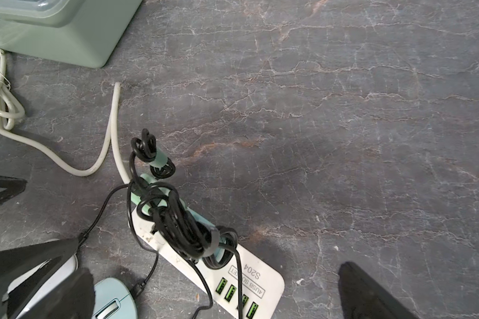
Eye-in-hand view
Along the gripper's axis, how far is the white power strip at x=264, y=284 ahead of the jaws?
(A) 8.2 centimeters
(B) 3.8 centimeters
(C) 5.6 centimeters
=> (A) 8.2 centimeters
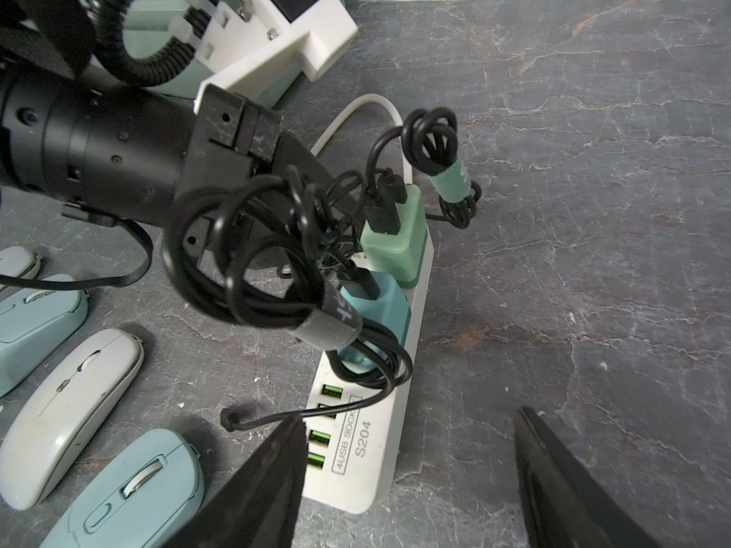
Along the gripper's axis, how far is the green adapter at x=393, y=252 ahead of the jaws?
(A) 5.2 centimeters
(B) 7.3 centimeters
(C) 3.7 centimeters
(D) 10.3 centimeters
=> (B) 7.3 centimeters
